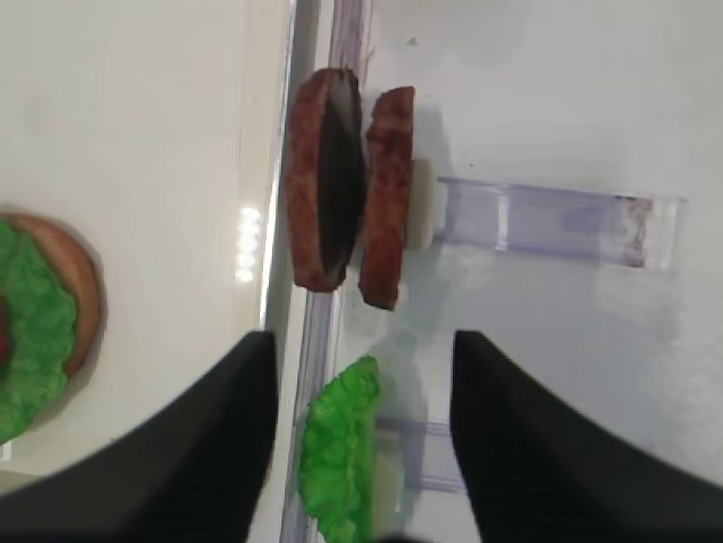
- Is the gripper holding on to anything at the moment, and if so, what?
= Nothing that I can see
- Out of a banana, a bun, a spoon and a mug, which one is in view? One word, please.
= Bun
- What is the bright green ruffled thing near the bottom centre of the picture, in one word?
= Lettuce
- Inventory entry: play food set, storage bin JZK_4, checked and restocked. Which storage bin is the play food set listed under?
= The play food set is listed under storage bin JZK_4.
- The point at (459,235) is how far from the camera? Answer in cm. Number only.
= 28.2
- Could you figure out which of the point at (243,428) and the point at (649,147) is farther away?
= point at (649,147)
